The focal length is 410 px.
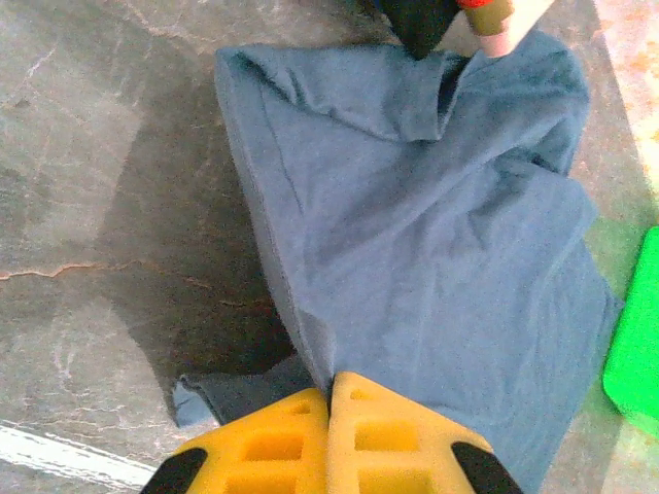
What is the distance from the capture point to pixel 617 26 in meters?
0.51

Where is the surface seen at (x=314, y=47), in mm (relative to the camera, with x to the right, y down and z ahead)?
(-6, -121, 244)

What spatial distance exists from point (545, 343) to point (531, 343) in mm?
57

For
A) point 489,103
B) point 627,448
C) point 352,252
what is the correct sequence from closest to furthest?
point 352,252 < point 489,103 < point 627,448

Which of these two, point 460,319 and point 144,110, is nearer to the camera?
point 144,110

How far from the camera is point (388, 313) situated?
294 mm

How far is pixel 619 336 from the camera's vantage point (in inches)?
24.63

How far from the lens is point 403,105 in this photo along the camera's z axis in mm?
271

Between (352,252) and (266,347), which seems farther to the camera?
(352,252)

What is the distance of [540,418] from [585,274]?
0.640ft

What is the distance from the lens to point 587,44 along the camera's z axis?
48.2 cm

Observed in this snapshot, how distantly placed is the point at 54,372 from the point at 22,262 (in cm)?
5.0

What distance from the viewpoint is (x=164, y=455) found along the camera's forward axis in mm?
211

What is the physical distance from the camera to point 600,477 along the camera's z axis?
26.26 inches

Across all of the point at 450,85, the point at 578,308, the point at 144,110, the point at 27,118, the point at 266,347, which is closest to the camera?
the point at 27,118

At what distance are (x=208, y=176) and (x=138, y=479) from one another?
15.9cm

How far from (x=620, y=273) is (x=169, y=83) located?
70.6 cm

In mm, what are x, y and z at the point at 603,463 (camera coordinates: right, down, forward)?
(465, 359, 668)

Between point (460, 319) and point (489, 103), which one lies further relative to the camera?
point (460, 319)

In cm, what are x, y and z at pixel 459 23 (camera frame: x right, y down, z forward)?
(11.0, -18.3, 32.7)

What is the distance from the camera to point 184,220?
206 millimetres

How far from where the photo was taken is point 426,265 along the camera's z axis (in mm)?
310

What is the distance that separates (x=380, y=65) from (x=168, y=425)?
247mm
